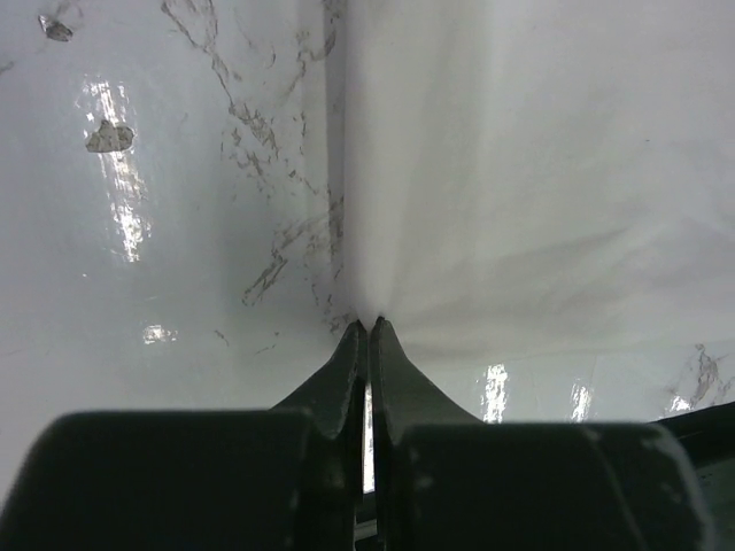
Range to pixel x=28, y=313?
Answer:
120mm.
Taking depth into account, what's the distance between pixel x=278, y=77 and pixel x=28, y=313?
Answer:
93mm.
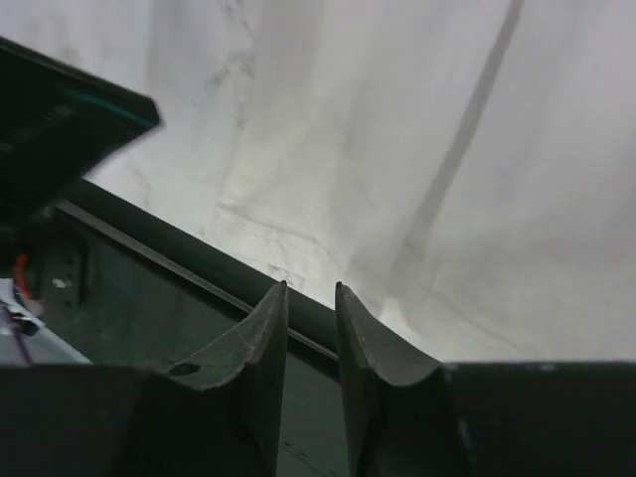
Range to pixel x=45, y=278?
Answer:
327mm.
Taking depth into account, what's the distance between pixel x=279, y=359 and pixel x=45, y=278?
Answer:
300mm.
